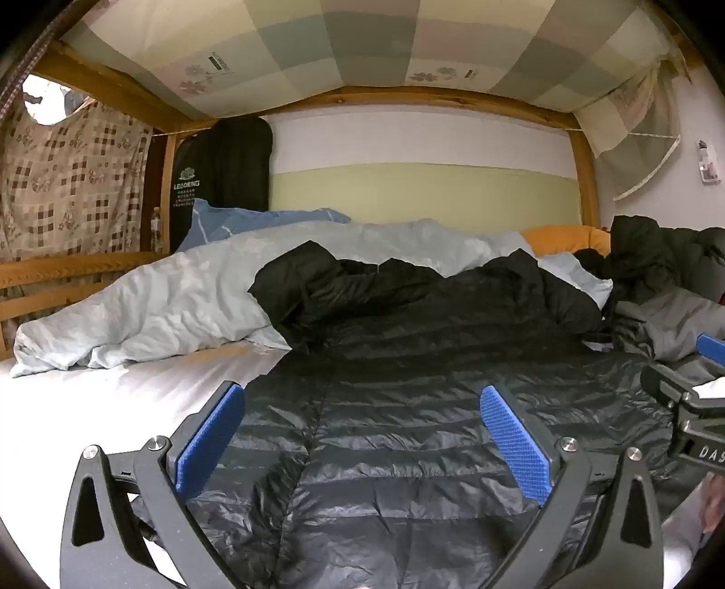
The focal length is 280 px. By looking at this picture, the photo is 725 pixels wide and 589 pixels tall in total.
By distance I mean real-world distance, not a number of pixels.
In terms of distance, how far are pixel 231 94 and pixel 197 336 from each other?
850 millimetres

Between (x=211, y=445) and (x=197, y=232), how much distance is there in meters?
1.075

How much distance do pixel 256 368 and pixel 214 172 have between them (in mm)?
935

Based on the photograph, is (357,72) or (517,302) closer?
(517,302)

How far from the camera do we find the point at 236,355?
48.4cm

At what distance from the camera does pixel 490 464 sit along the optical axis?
16.7 centimetres

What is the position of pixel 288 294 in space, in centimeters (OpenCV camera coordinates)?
(-13.5, -1.6, 51.4)

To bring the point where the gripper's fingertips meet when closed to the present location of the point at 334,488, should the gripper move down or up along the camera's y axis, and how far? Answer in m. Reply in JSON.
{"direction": "down", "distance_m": 0.090}

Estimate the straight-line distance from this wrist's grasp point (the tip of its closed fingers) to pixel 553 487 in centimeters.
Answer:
9.8

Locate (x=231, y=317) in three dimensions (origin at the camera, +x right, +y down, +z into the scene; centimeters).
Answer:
(-27.4, 3.2, 54.6)

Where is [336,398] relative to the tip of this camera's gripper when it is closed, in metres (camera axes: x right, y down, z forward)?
(-0.027, 0.076, 0.175)

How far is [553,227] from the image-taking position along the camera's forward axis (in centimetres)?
88.2

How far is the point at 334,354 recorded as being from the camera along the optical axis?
1.523ft

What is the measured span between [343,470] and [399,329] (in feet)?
1.082

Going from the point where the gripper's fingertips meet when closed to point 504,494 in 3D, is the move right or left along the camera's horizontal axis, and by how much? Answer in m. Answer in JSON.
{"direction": "right", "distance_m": 0.094}

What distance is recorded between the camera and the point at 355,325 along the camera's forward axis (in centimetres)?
50.9

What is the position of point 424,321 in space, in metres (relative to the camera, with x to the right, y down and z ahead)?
(0.115, 0.034, 0.487)

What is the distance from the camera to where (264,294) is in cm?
51.7

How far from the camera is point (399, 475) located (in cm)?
16.9

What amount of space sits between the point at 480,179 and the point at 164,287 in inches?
45.54

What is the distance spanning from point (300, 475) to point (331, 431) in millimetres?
69

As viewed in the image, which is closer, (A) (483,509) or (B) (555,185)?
(A) (483,509)

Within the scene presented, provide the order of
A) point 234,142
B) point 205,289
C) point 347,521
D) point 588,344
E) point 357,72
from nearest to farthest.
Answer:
point 347,521 < point 588,344 < point 205,289 < point 357,72 < point 234,142

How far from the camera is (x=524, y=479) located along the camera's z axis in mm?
63

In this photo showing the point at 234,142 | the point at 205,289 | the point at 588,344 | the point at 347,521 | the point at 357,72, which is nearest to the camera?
the point at 347,521

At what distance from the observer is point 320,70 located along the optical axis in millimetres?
689

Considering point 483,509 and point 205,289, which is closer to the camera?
point 483,509
